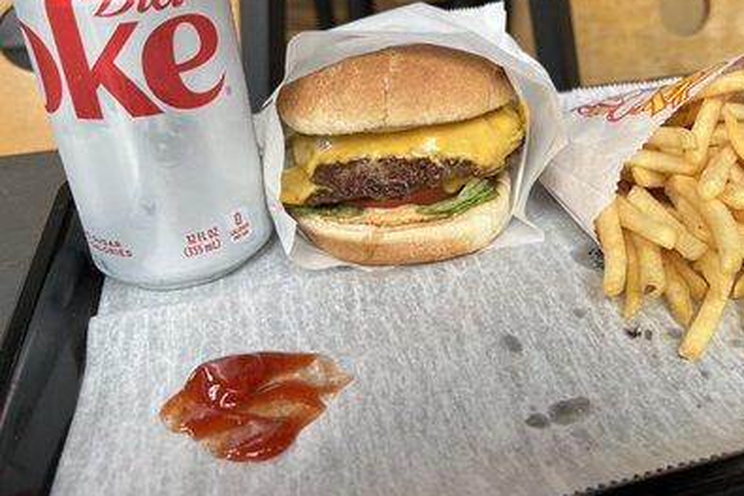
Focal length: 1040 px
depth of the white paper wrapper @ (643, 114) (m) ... 0.392
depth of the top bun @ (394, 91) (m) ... 0.375
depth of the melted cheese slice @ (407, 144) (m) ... 0.381
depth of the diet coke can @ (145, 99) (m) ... 0.331
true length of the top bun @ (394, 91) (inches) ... 3.3
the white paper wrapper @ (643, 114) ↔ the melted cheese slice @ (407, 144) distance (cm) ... 8.9
